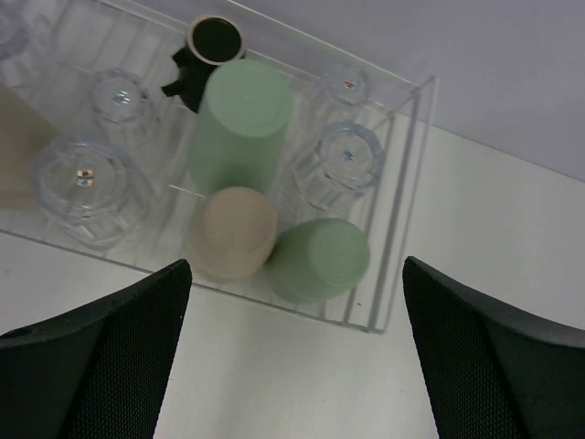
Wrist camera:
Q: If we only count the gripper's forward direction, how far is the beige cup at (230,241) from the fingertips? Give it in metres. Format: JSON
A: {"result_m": 0.068}
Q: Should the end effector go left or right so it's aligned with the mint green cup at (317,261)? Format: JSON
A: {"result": "right"}
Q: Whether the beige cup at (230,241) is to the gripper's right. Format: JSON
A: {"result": false}
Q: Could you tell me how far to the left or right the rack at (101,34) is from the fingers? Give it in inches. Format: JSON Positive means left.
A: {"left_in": 8.7}
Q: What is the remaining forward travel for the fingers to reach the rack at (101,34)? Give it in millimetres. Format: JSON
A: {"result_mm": 338}
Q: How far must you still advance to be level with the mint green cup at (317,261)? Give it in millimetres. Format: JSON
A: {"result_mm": 68}
